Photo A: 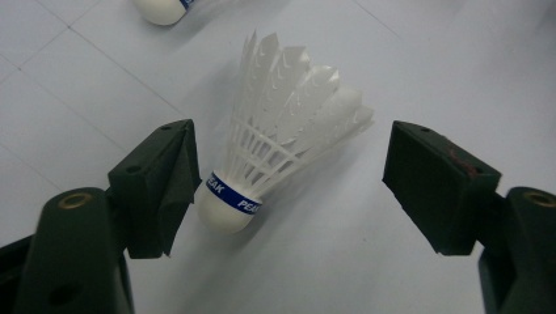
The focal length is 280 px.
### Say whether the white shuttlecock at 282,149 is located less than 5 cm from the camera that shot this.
no

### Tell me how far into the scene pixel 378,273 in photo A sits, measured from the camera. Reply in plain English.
Pixel 378,273 in photo A sits about 14.0 cm away.

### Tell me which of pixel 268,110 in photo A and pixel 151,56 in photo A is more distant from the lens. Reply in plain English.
That's pixel 151,56 in photo A.

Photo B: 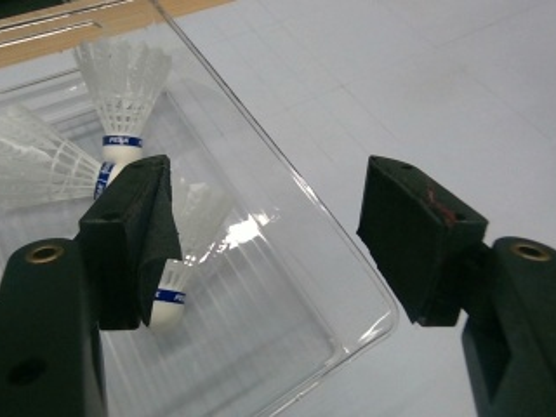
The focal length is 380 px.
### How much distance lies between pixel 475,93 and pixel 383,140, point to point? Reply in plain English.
Best guess: 11.5 cm.

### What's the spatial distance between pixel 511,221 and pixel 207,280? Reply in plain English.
roughly 21.9 cm

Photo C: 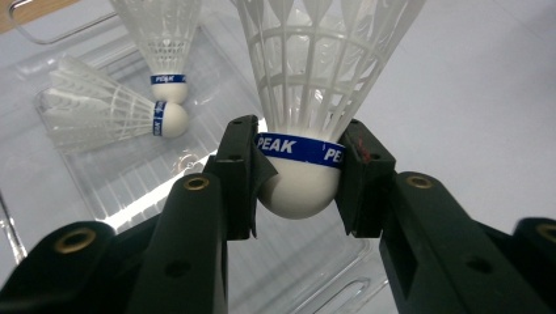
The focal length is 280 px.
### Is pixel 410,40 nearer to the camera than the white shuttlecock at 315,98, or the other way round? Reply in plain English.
The white shuttlecock at 315,98 is nearer.

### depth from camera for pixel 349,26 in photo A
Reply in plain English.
Roughly 16.4 cm.

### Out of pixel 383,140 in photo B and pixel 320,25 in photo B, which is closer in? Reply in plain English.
It looks like pixel 383,140 in photo B is nearer.

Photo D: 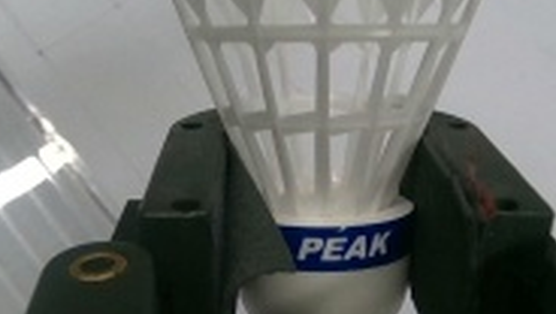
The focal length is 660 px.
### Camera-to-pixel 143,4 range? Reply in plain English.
Roughly 22.1 cm.

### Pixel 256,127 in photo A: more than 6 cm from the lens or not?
yes

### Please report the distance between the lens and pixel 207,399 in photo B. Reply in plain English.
It's about 19.3 cm away.

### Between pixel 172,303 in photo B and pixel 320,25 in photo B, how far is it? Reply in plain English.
Roughly 31.0 cm.

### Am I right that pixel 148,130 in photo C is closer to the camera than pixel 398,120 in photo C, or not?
yes

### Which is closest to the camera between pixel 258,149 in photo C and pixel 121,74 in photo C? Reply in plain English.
Pixel 258,149 in photo C is closest.

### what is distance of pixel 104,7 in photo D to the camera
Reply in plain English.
Pixel 104,7 in photo D sits about 21.9 cm away.

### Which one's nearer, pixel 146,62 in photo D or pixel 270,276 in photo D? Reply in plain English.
Pixel 270,276 in photo D is nearer the lens.

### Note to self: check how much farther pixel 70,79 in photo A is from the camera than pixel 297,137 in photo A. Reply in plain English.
Pixel 70,79 in photo A is 2.8 cm farther back.

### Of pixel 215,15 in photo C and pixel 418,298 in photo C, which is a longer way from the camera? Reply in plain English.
Pixel 215,15 in photo C sits farther back.

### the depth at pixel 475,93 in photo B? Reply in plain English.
Pixel 475,93 in photo B sits about 35.1 cm away.

